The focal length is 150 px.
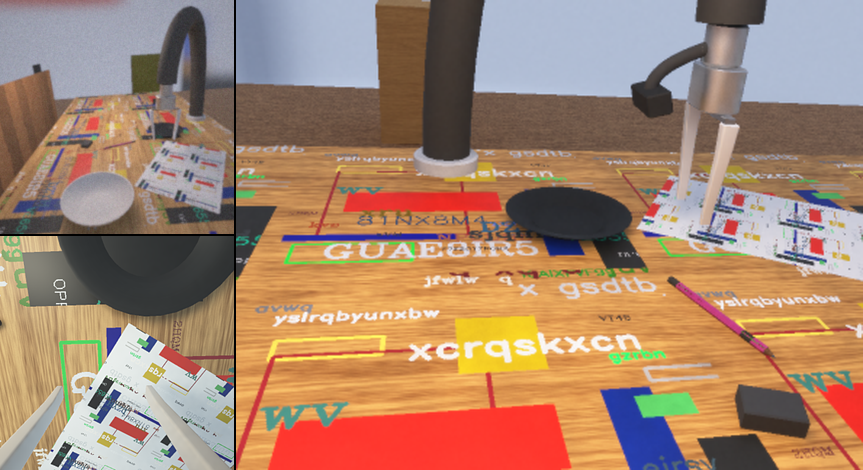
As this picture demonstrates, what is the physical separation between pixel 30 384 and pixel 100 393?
0.253 feet

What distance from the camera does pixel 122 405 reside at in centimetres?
17.0

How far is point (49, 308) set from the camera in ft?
0.45

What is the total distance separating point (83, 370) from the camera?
0.513 feet

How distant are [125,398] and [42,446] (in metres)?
0.12

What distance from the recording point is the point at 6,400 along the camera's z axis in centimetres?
16.0

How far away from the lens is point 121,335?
0.489 ft

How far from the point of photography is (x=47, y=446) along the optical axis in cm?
18.0

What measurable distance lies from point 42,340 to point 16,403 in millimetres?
82

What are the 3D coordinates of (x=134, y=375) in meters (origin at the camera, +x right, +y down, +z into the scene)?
(0.019, 0.024, 0.161)

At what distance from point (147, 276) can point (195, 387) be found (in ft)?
0.41

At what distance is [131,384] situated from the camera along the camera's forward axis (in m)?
0.16

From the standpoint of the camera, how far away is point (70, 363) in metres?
0.15

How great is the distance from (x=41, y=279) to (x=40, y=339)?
5.5cm

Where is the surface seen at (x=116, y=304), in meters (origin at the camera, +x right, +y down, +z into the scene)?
(-0.001, -0.041, 0.126)

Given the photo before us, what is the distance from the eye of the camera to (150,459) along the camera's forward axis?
193 mm

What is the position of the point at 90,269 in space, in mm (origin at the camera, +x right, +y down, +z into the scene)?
(-22, -67, 120)
